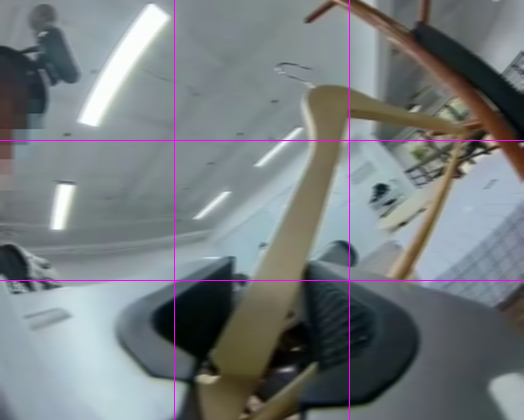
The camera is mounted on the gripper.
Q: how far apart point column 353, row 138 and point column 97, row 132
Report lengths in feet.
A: roughly 16.5 feet
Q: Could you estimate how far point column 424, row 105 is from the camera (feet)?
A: roughly 12.9 feet
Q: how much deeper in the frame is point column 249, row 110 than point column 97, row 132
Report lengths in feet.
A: roughly 4.0 feet
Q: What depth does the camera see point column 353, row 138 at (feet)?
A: roughly 13.7 feet
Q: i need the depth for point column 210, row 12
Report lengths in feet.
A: roughly 4.8 feet
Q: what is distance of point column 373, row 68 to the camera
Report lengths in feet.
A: roughly 5.4 feet
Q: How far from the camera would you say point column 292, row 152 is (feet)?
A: roughly 15.6 feet
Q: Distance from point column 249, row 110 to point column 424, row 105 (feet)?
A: roughly 16.1 feet
